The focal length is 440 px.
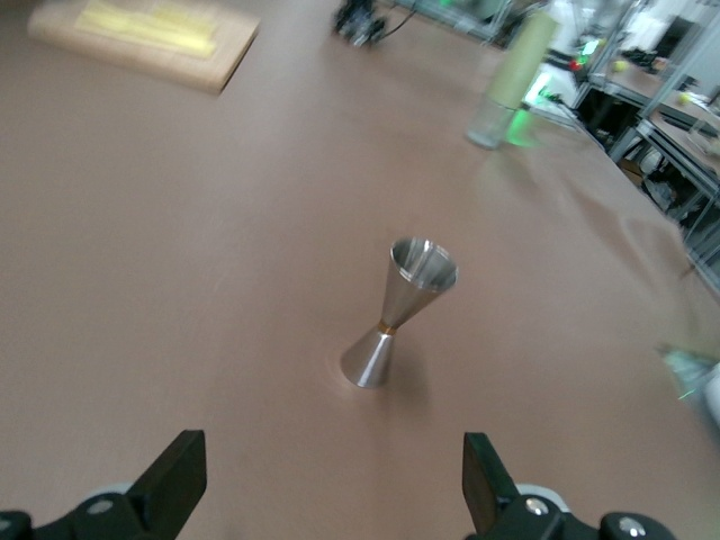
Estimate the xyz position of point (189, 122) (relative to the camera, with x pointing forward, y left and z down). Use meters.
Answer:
(0.525, 0.211, -0.185)

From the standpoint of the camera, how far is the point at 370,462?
0.292 metres

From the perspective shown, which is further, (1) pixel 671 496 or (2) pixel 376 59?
(2) pixel 376 59

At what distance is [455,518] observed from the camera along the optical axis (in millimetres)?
284

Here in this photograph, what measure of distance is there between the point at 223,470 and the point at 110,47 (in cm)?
58.5

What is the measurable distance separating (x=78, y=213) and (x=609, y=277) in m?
0.643

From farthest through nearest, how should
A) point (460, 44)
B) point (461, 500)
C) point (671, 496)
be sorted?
1. point (460, 44)
2. point (671, 496)
3. point (461, 500)

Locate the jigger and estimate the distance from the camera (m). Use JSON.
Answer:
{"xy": [406, 316], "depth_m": 0.300}

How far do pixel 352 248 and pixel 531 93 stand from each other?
975 millimetres

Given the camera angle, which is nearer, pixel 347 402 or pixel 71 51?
pixel 347 402

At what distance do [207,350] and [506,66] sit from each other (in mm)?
713

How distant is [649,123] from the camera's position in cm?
183.6

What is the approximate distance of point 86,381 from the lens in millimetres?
265

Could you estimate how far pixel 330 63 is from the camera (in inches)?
34.45

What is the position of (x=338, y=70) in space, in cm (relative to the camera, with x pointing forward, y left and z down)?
(86.2, 5.1, -40.7)

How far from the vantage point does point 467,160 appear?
749 millimetres

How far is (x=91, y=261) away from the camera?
0.331 m

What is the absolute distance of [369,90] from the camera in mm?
837
